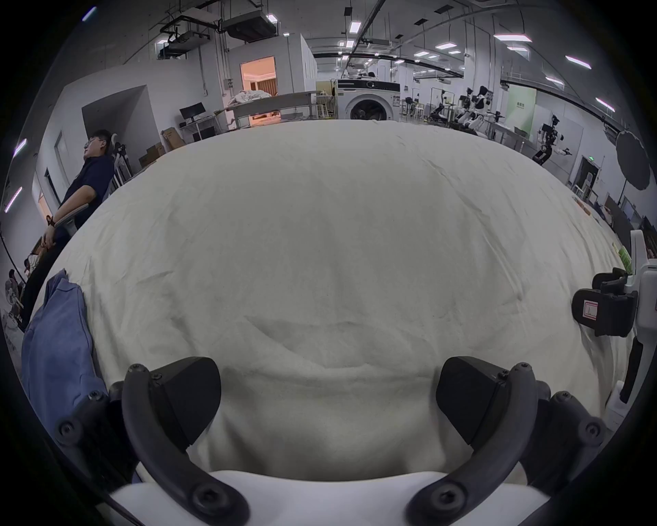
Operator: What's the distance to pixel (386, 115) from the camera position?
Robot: Approx. 1.44 m.
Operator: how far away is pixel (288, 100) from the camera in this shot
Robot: Approx. 1.30 m.
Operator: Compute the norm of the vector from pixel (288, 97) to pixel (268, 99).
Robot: Approx. 0.17 m.
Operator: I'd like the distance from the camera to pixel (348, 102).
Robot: Approx. 1.36 m.
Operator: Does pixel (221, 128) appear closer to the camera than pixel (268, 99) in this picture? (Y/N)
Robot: N.
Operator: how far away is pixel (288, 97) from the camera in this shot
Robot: Approx. 1.27 m.
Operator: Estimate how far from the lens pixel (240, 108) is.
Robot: Approx. 1.30 m.
